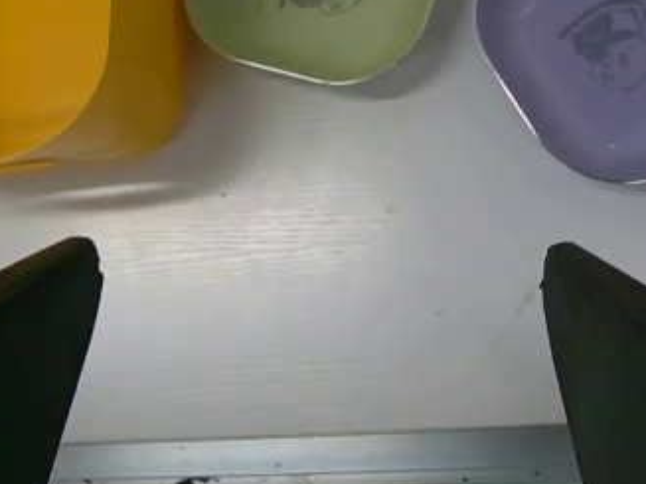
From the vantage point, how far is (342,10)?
439 millimetres

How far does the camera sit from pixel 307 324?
1.434 feet

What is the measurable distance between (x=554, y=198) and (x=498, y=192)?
0.029m

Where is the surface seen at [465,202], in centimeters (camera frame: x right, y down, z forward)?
(7.7, -2.2, 41.9)

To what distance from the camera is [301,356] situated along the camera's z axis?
0.437m

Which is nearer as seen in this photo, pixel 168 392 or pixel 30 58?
pixel 168 392

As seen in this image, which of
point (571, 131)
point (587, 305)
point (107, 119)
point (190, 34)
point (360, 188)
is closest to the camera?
point (587, 305)

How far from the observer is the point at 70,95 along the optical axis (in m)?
0.476

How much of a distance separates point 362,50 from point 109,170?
0.553 feet

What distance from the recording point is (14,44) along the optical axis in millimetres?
488

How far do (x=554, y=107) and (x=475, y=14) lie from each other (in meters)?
0.067

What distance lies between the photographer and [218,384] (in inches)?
17.63

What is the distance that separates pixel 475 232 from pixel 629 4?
14.8 cm

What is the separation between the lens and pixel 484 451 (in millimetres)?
414

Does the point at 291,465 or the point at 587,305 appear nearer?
the point at 587,305

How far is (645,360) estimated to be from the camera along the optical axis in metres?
0.099

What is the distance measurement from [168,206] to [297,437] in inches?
5.92

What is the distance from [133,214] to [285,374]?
13.0 cm

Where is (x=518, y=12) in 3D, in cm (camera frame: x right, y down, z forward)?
(10.7, -12.5, 41.0)

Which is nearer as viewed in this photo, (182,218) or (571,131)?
(571,131)

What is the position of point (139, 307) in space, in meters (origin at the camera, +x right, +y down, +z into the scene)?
(-0.107, 0.037, 0.461)

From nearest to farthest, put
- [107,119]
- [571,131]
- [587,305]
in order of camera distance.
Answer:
[587,305], [107,119], [571,131]

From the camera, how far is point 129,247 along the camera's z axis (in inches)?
18.27
